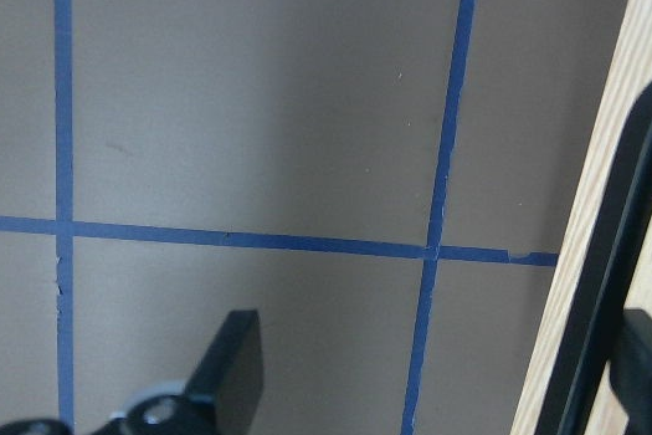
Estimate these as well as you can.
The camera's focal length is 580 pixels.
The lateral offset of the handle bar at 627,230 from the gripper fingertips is 4.2 cm right.
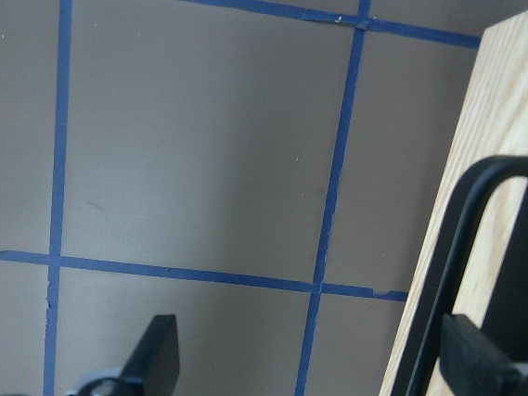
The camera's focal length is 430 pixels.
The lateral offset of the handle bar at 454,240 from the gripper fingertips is 4.5 cm right.
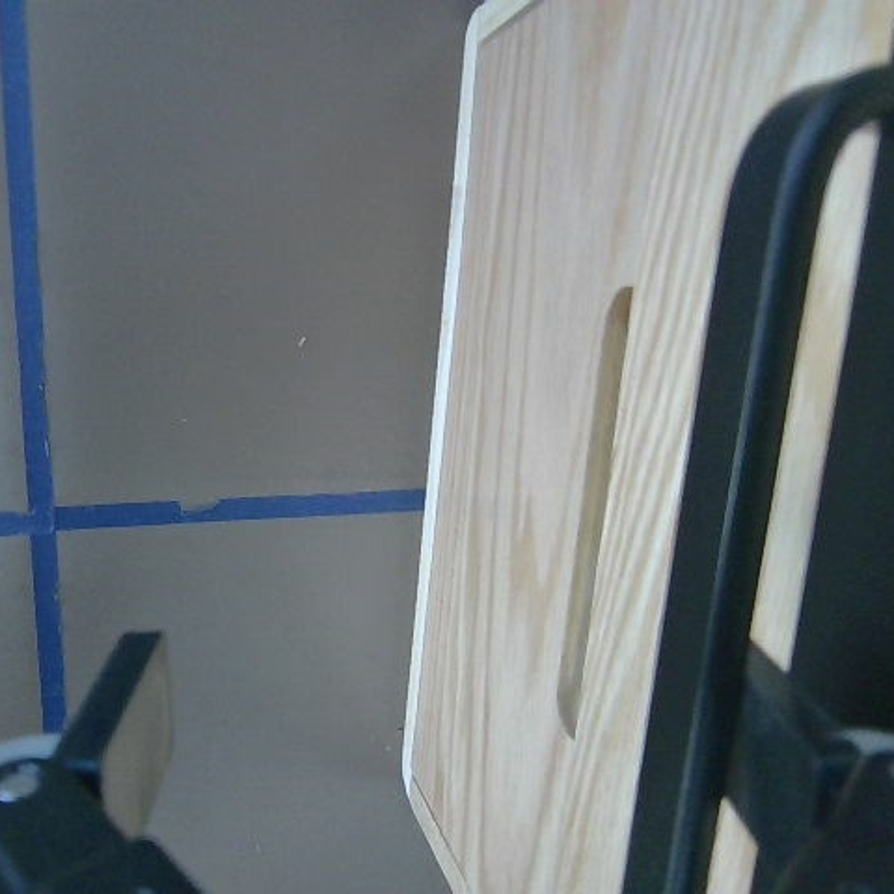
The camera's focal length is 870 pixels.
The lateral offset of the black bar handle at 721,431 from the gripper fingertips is 3.9 cm right.
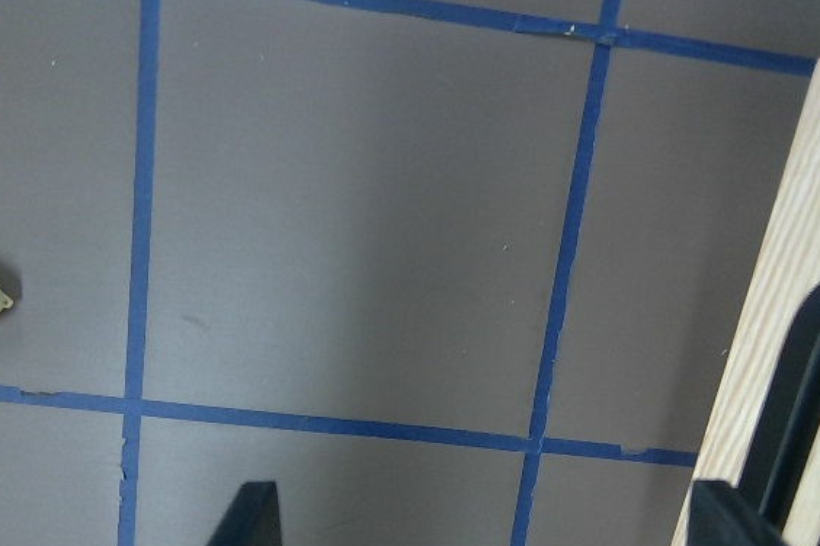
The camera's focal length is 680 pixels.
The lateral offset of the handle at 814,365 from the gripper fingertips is 8.0 cm right.
